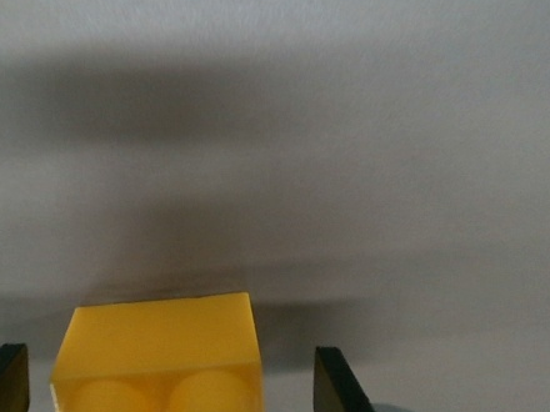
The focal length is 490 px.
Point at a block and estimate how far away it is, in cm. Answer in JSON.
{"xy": [156, 375], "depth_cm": 14.1}
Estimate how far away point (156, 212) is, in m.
0.16
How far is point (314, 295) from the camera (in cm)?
17.4
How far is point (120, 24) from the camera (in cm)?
14.4
